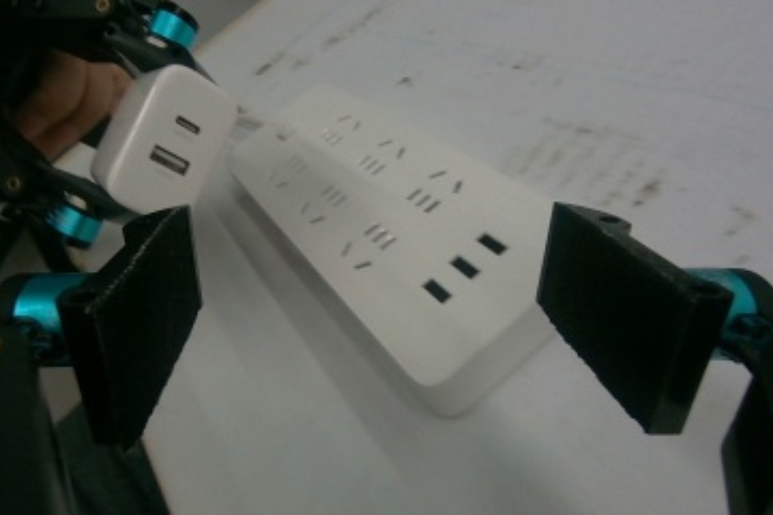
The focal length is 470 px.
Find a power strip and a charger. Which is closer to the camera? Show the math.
Power strip: pixel (417, 230), depth: about 19.6 cm
Charger: pixel (172, 121), depth: about 14.3 cm
Comparison: 14.3 < 19.6
Closer: charger
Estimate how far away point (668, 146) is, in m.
0.205
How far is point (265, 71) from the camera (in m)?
0.432
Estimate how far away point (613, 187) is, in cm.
20.5
